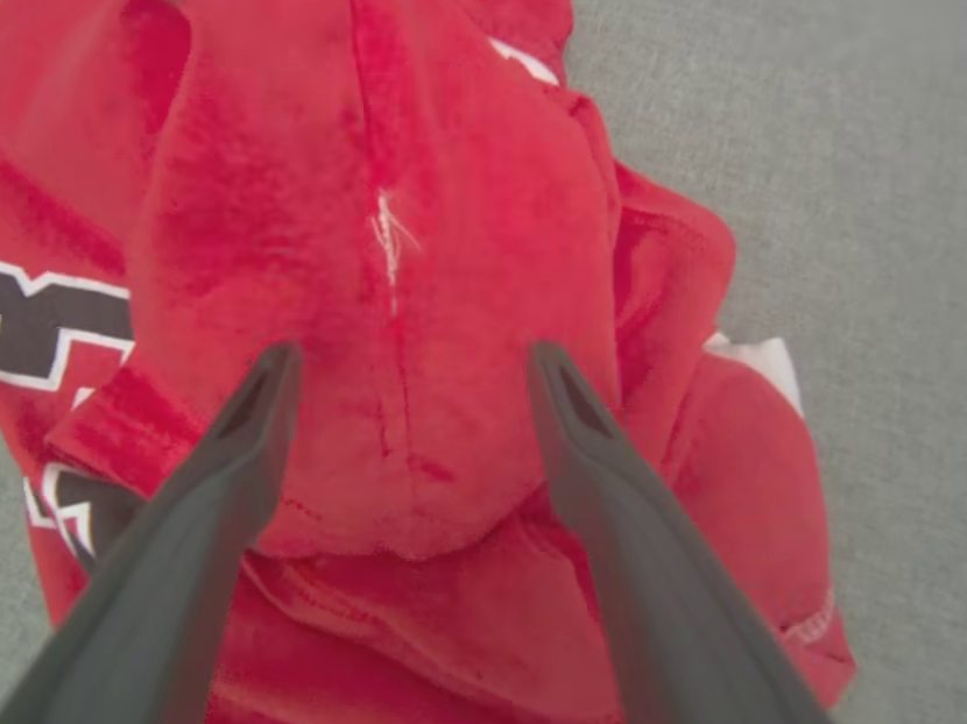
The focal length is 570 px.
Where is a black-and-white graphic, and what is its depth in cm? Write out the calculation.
Position in the image: (42, 312)
Edges: (25, 387), (52, 273)
Apparent size = sqrt((52 - 25)**2 + (387 - 273)**2) = 117 px
Physical size ~ 3.0 cm
Distance from the camera = focal length * physical size / apparent size = 570 * 3.0 / 117 = 14.6 cm
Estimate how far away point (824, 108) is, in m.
0.201
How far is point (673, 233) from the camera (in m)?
0.143
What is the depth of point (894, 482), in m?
0.163
